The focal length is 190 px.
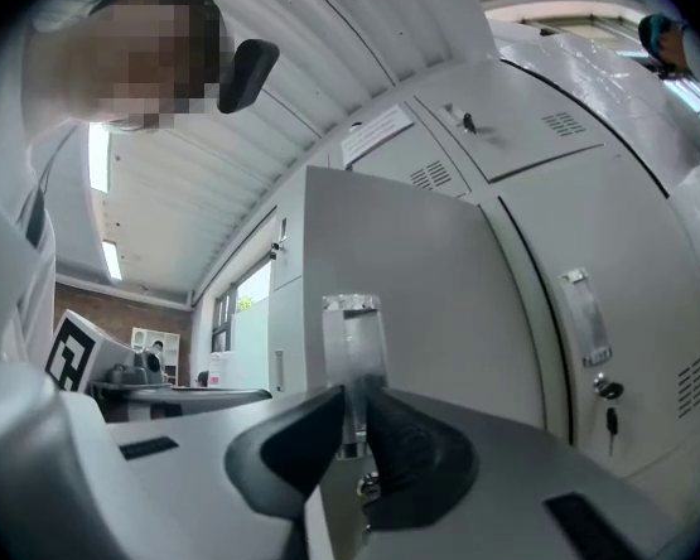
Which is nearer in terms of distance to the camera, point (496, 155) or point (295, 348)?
point (496, 155)

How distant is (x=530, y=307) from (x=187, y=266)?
395.4 centimetres

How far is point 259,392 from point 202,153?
7.009 ft

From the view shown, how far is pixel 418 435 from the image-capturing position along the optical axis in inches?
2.26

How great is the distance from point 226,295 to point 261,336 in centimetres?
164.5

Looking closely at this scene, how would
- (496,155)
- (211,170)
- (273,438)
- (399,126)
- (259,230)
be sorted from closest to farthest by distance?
(273,438), (496,155), (399,126), (211,170), (259,230)

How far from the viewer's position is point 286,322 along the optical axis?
47.5 cm

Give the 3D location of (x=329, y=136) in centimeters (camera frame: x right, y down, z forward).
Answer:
(-17.2, -120.0, 139.7)

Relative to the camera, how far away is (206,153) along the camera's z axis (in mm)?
1328

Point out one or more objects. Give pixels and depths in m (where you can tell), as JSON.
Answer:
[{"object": "hanging key", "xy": [608, 397]}, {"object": "metal handle", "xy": [353, 336], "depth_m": 0.119}]

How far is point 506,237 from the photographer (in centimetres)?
21.6

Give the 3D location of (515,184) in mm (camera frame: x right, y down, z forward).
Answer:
(248, -149, 218)

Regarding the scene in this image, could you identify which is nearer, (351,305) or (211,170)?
(351,305)

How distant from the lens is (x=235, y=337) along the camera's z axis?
2.534m

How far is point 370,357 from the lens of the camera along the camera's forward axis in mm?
114

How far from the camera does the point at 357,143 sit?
49.7 cm

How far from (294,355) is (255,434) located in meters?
0.410

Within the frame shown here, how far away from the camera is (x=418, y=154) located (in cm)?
35.2
